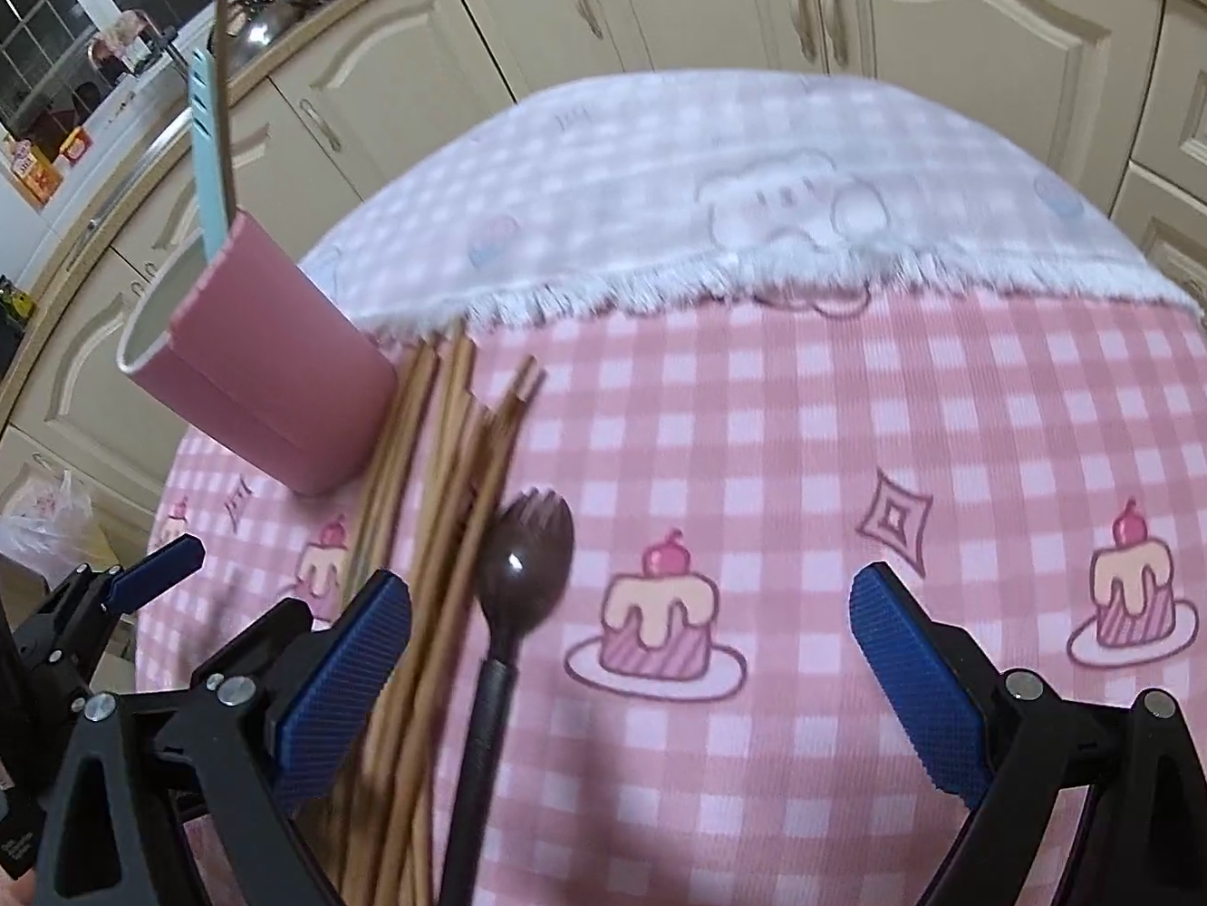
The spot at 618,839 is 0mm above the table.
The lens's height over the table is 163mm.
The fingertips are 38mm off the table.
